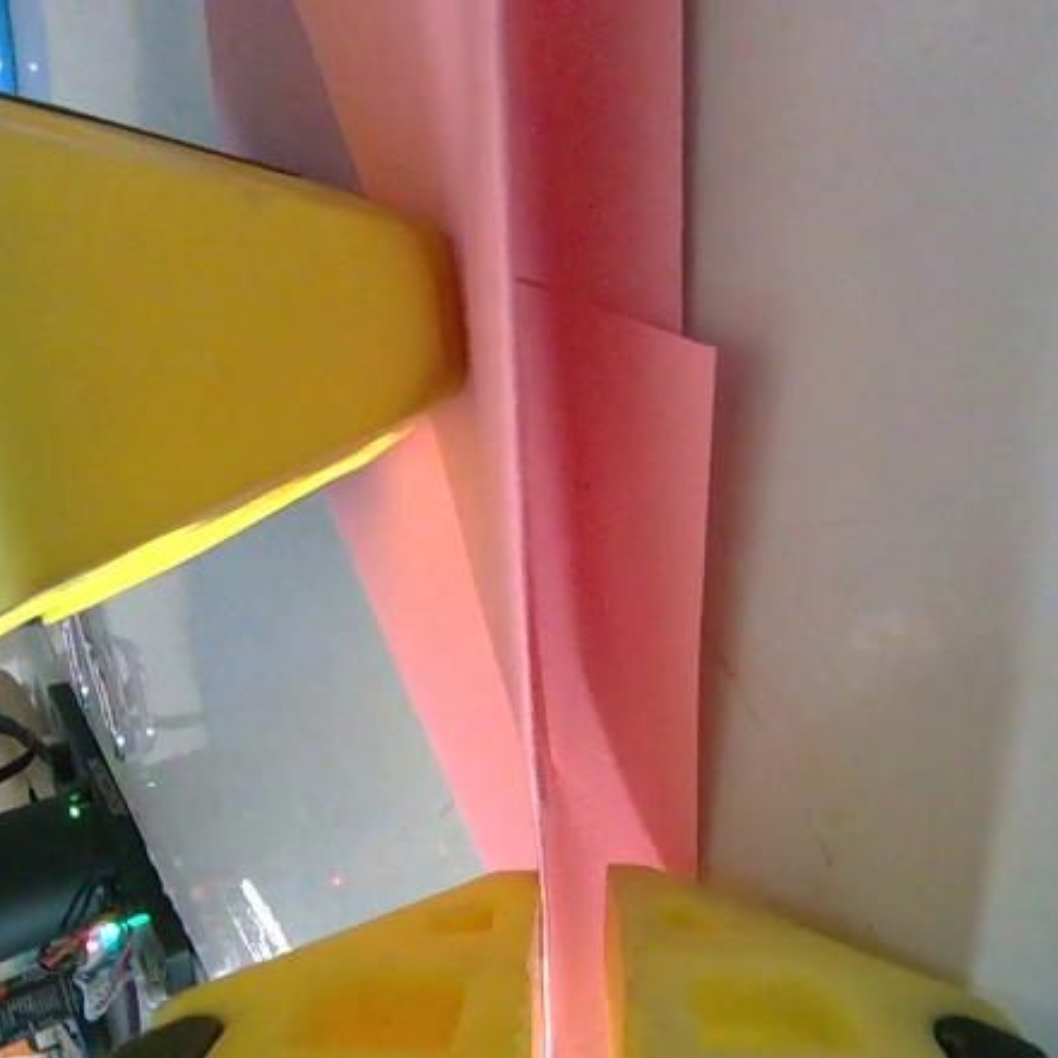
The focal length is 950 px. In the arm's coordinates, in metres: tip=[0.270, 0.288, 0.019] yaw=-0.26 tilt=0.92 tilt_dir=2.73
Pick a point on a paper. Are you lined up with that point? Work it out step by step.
Paper: pixel (535, 522)
Going straight down, the gripper lands at: (644, 881)
Gap right in the picture ~ -0.014 m
Gap up in the picture ~ 0.037 m
Picture right, in the arm's axes = (cos(yaw), sin(yaw)) = (cos(-0.26), sin(-0.26)) = (0.966, -0.257)
Picture up, in the arm's axes = (-sin(yaw), cos(yaw)) = (0.257, 0.966)
Move = gap right * picture right + gap up * picture up = -0.014 * (0.966, -0.257) + 0.037 * (0.257, 0.966) = (-0.004, 0.039) m
Goal = tip + move = (0.270, 0.288) + (-0.004, 0.039) = (0.266, 0.327) m
Length of the move = sqrt((-0.004)**2 + 0.039**2) = 0.039 m
Lined up (within 0.02 m)? 0.039 >= 0.02, so no
